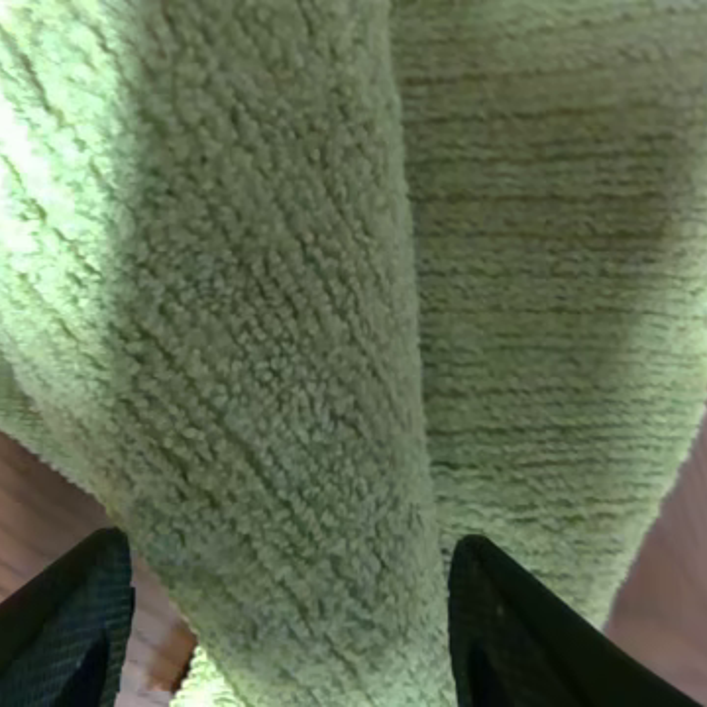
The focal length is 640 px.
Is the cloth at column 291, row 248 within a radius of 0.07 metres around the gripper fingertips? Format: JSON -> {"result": true}
